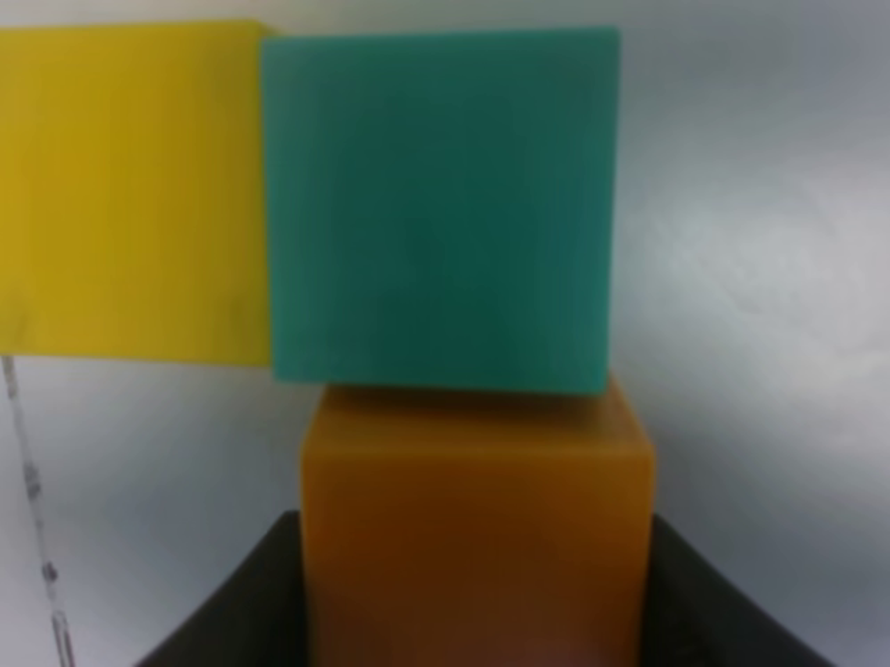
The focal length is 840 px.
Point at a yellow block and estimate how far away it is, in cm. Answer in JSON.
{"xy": [132, 195], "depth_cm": 12.8}
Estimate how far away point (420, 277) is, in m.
0.098
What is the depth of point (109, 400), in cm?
15.6
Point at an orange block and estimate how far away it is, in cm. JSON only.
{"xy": [472, 528], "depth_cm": 9.8}
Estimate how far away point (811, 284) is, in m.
0.133
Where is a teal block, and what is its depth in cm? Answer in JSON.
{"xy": [437, 210], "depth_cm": 9.7}
